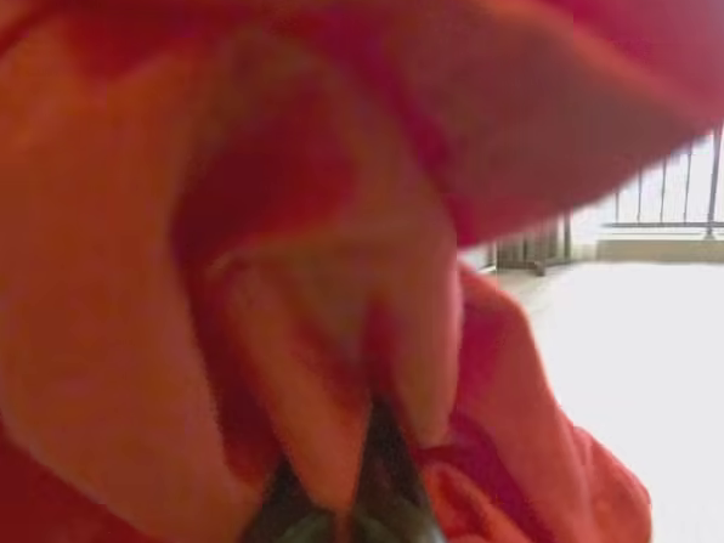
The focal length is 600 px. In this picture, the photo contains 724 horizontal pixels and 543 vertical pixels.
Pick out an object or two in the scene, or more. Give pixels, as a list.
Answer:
- clothing (243, 248)

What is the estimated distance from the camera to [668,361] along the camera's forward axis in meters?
1.884

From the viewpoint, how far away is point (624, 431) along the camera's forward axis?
142.9 cm

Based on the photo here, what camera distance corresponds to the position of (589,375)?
70.90 inches

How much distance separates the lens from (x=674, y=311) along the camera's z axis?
95.27 inches

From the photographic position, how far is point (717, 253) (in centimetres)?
334.2

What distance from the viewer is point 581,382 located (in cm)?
174.6

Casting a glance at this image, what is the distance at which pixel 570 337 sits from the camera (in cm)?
217.4

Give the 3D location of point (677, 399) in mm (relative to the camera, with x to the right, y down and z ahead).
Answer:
(838, 342, 1599)

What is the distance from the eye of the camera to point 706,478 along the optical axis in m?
1.199
